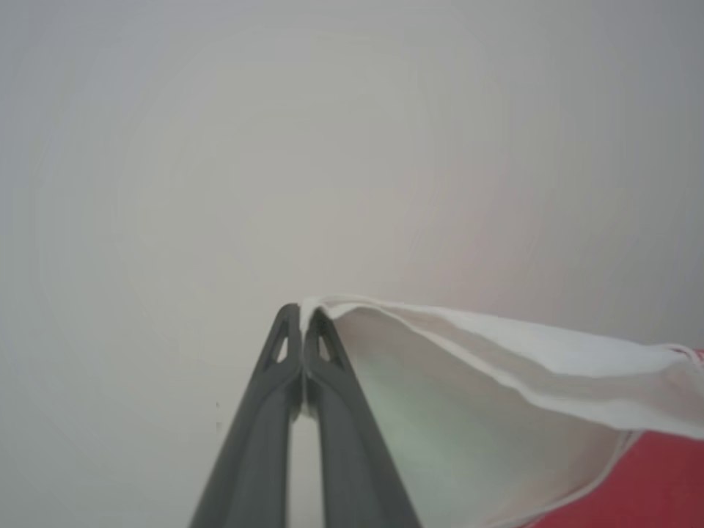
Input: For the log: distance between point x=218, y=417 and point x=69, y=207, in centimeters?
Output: Estimated: 24.2 centimeters.
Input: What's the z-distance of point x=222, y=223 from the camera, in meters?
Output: Estimated at 0.321 meters.
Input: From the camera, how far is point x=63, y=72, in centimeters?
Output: Roughly 27.5 centimeters from the viewpoint.
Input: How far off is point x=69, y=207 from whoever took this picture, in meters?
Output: About 0.291 meters from the camera.
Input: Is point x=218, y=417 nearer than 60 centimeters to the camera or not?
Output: Yep.
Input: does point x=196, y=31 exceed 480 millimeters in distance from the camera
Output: Nope.
